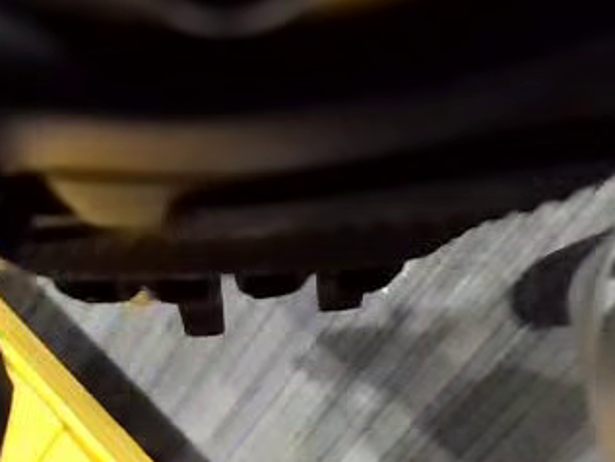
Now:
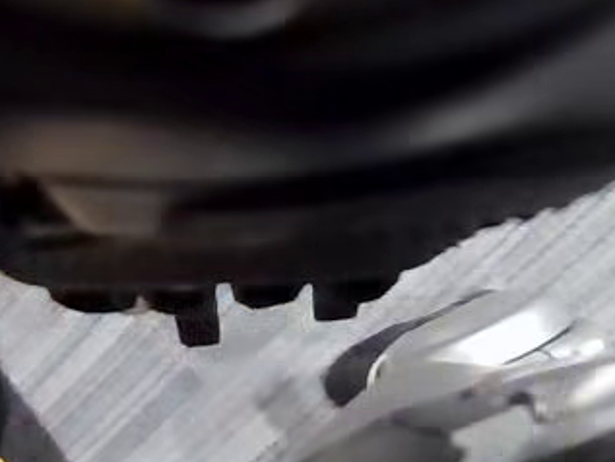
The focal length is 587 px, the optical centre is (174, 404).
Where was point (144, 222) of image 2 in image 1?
on the gripper
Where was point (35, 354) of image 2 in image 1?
out of view
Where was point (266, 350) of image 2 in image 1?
[589, 461]
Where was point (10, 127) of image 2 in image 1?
on the gripper
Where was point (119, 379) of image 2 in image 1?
out of view
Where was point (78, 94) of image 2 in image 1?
on the gripper
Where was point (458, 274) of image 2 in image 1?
out of view
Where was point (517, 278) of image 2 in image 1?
out of view
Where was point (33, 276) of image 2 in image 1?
on the gripper
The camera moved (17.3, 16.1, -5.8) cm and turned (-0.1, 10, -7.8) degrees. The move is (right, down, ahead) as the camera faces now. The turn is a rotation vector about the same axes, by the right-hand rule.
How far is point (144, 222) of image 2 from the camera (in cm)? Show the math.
Same point in image 1: it moves with the camera, so can't triangulate
Depth ≈ 5.1 cm
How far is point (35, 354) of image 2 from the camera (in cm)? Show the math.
Same point in image 1: out of view, so can't triangulate
Depth ≈ 76.9 cm
